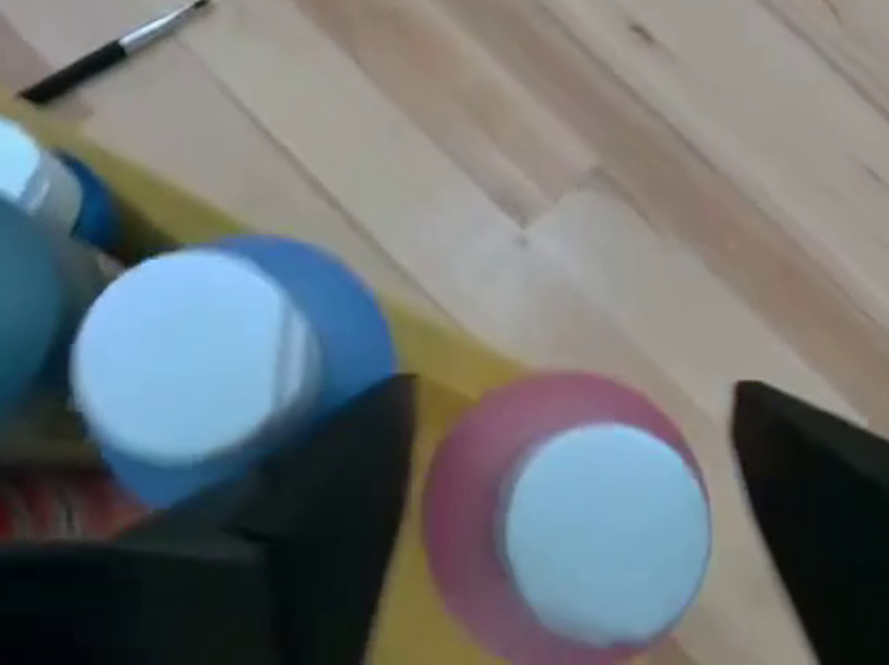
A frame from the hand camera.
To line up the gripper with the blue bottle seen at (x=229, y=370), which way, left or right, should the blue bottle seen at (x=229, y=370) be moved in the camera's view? right
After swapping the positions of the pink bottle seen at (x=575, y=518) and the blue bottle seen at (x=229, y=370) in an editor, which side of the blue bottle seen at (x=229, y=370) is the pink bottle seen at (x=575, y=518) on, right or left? left
